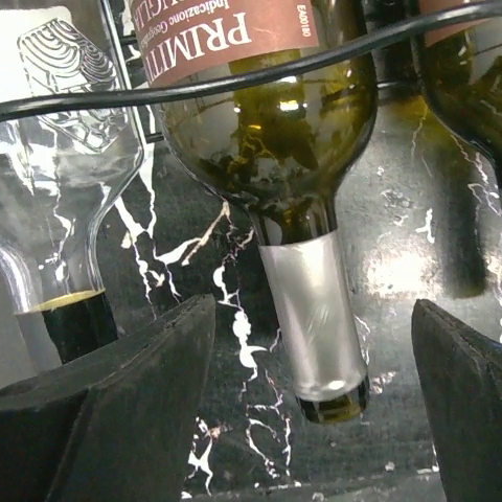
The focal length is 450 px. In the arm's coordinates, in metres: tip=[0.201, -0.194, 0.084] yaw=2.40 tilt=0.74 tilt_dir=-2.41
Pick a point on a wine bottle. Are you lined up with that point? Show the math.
Wine bottle: pixel (269, 140)
Going straight down, the gripper lands at: (309, 305)
Offset right in the picture ≈ -0.013 m
Offset up in the picture ≈ 0.054 m
Picture right, in the arm's axes = (cos(yaw), sin(yaw)) = (cos(2.40), sin(2.40)) = (-0.737, 0.675)
Picture up, in the arm's axes = (-sin(yaw), cos(yaw)) = (-0.675, -0.737)
Move = offset right × picture right + offset up × picture up = -0.013 × (-0.737, 0.675) + 0.054 × (-0.675, -0.737) = (-0.027, -0.049) m
Target = tip + move = (0.201, -0.194) + (-0.027, -0.049) = (0.174, -0.243) m
Length of the move = √((-0.027)² + (-0.049)²) = 0.056 m
Lined up (within 0.02 m)? 0.056 ≥ 0.02, so no
